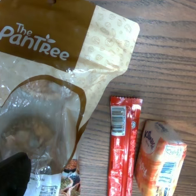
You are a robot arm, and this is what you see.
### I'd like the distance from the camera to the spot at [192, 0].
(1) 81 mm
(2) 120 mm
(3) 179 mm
3

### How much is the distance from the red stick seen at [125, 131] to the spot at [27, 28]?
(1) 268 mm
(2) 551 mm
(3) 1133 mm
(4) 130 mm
4

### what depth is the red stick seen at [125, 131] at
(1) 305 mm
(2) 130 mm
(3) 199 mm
3

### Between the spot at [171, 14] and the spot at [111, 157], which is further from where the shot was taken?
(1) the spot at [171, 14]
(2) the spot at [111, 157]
2

